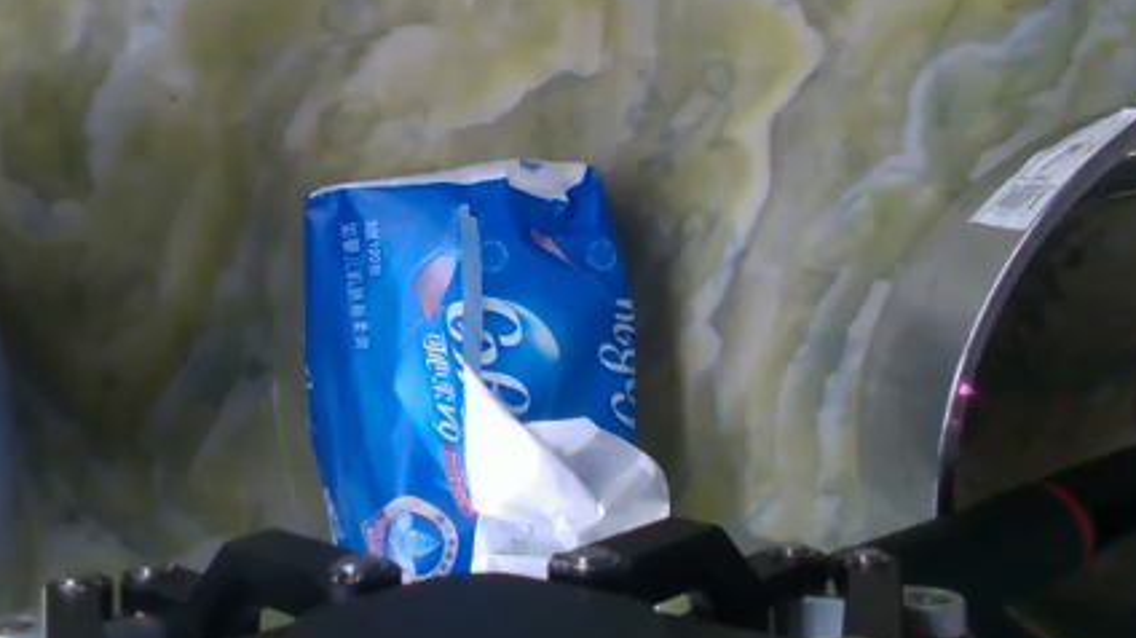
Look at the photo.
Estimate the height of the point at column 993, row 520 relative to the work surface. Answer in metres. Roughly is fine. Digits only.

0.14

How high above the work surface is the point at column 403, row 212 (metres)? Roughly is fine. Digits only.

0.04

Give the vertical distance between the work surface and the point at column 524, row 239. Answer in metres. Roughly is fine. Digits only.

0.04

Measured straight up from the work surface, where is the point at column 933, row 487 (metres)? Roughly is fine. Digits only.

0.13

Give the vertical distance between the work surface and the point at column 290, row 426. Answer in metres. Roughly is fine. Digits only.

0.00

